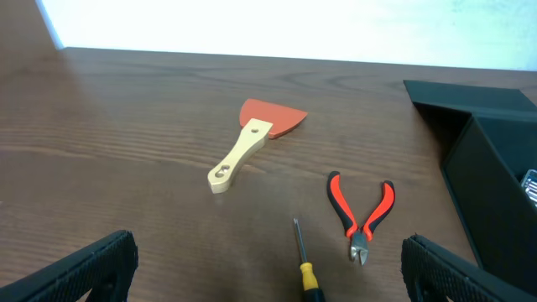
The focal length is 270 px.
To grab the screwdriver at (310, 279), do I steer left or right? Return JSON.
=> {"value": "right"}
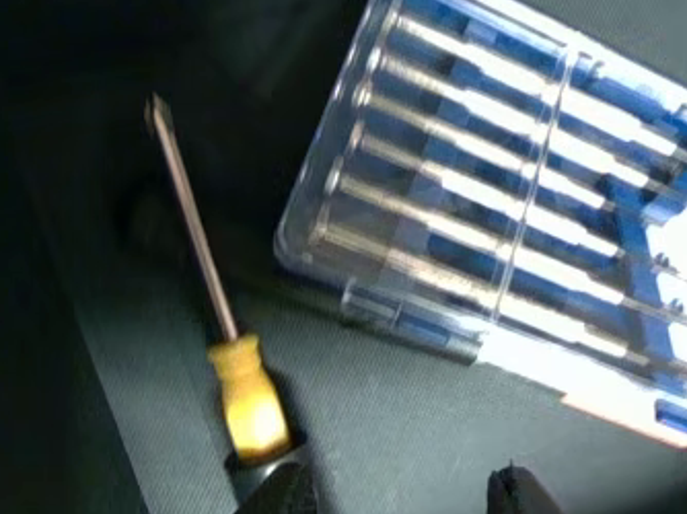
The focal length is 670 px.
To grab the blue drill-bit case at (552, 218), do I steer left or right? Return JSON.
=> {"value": "right"}
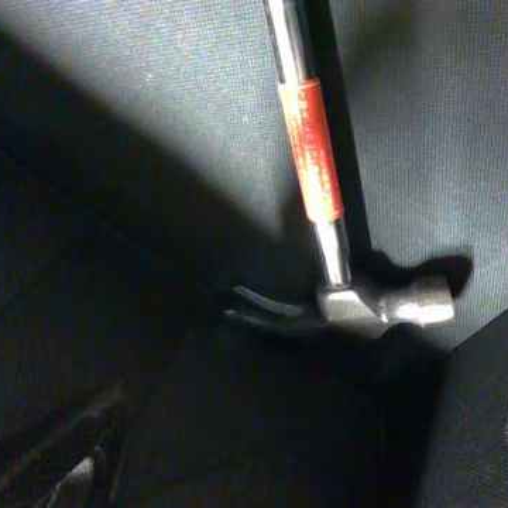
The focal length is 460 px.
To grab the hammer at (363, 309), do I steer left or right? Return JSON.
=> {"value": "right"}
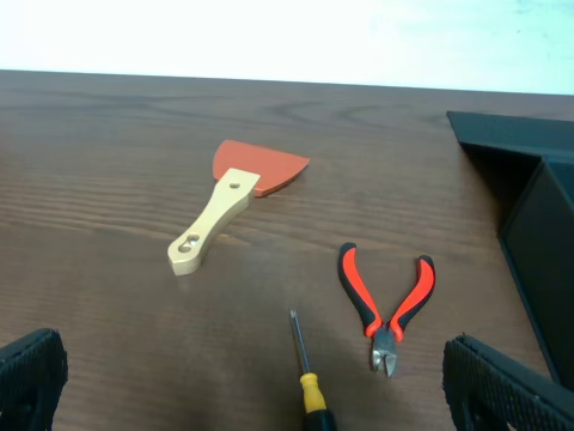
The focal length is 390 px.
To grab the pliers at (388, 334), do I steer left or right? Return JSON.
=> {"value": "right"}
